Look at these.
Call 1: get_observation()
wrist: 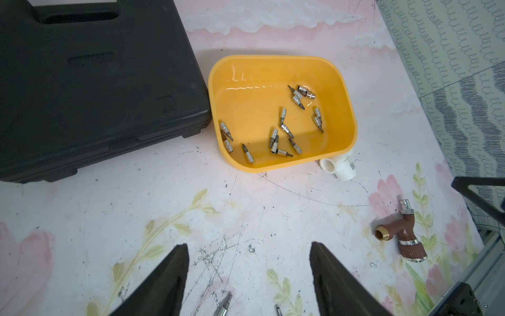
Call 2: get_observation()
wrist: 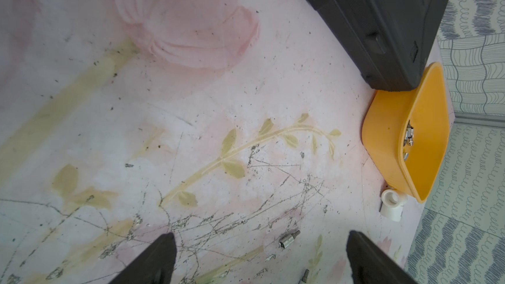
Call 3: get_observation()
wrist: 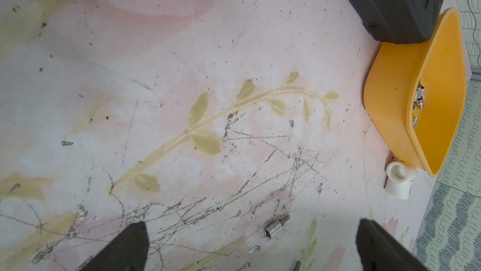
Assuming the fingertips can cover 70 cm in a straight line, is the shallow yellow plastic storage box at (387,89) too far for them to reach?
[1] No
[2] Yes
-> [1]
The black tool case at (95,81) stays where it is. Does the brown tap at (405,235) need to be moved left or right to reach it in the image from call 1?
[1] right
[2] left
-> [2]
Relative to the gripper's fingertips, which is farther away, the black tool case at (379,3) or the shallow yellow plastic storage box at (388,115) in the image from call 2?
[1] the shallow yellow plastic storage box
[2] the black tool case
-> [1]
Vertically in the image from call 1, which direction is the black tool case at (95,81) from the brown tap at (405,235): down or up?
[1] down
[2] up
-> [2]
